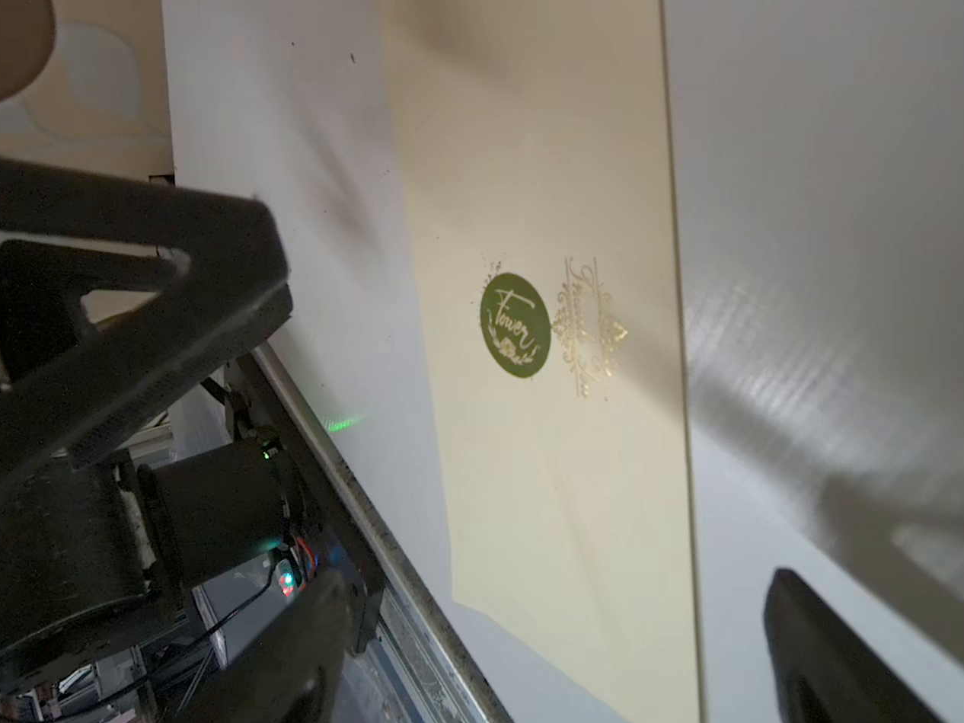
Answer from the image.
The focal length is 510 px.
- Please find the distance between the round green sticker at pixel [514, 311] and the gripper's fingertips. [centimetres]
- 8cm
